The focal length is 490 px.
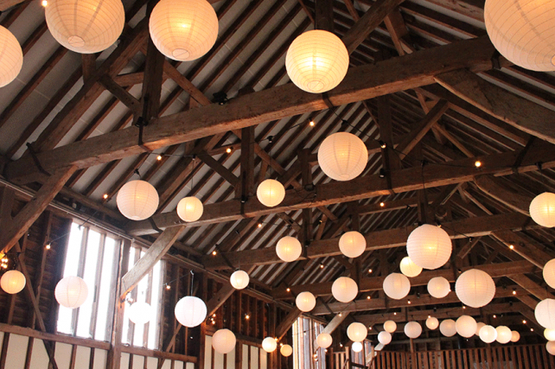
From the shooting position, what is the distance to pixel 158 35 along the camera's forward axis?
3.11 meters

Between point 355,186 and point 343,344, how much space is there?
1045 cm

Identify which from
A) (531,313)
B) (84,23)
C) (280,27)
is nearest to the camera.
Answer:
(84,23)

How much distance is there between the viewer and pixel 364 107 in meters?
10.2

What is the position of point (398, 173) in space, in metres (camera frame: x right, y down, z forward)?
(1.66, -0.15, 6.75)

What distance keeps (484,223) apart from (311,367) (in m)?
8.24

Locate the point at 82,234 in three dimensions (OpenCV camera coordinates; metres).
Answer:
(-3.00, 0.77, 7.55)

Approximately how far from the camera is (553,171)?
742 centimetres

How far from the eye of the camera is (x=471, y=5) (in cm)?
461

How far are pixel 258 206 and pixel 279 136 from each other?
91.0 inches

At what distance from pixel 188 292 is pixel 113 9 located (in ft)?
24.7

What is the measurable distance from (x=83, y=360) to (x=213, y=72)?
463 centimetres

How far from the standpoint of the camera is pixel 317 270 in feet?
45.0

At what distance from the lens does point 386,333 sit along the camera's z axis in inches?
517

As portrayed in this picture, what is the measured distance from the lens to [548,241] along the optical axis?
10.3m

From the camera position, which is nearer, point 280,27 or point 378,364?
point 280,27

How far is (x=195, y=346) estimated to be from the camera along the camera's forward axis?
9.54 meters

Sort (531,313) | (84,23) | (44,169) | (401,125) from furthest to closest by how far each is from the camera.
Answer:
(531,313) → (401,125) → (44,169) → (84,23)

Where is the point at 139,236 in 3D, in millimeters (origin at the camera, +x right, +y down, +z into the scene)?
(-2404, 904, 8555)

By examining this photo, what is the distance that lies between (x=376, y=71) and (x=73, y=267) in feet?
17.6

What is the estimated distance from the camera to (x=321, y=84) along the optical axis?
3363 millimetres

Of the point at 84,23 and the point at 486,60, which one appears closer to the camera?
the point at 84,23

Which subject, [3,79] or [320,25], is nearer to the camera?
[3,79]
